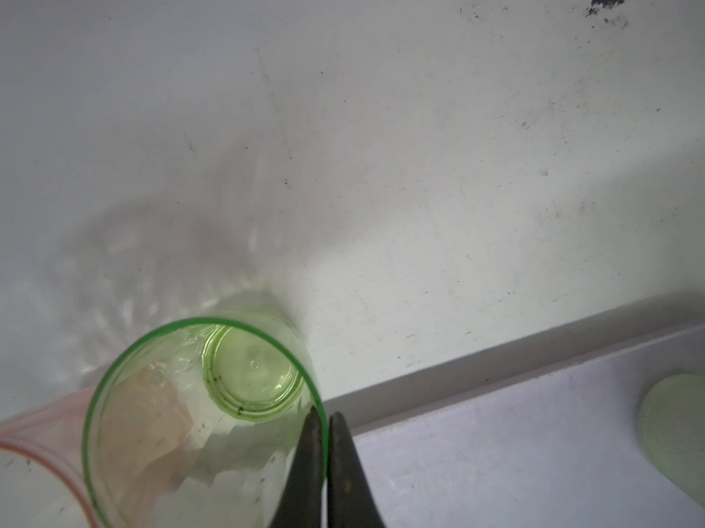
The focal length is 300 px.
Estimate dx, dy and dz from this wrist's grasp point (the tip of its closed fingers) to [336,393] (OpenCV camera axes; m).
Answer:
(0.001, 0.018, 0.072)

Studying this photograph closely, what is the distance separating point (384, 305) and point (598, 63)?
0.582 feet

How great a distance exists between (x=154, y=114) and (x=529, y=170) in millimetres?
211

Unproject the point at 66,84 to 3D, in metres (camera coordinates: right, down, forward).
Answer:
(-0.157, -0.092, 0.145)

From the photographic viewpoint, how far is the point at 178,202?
155 mm

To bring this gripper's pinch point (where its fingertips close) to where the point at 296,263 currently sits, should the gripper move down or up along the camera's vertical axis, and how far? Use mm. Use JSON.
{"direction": "up", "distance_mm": 49}

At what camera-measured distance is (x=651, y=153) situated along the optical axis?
18.5 cm

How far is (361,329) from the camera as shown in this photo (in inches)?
6.58

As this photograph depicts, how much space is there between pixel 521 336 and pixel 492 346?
1.7 cm

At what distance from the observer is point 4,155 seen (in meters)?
0.142

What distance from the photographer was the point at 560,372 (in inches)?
6.64

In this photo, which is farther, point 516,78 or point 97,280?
point 516,78

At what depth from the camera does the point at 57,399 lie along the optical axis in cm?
14.8

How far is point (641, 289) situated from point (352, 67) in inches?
7.88

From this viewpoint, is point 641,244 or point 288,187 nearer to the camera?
point 288,187

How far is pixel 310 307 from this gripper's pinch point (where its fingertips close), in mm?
75

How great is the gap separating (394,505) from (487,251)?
5.53 inches

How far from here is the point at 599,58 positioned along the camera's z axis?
7.15 inches

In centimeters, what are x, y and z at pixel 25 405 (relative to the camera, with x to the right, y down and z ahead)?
(-17.8, 7.2, 14.6)

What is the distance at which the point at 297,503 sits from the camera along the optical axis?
0.203 ft

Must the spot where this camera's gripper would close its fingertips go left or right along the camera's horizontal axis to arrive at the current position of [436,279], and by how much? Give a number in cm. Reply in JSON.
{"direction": "right", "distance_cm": 5.6}

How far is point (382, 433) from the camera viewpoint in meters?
0.167

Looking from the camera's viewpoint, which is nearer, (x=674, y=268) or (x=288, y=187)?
(x=288, y=187)

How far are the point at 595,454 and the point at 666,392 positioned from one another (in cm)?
4.8

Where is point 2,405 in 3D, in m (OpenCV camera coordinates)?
(-0.190, 0.072, 0.145)
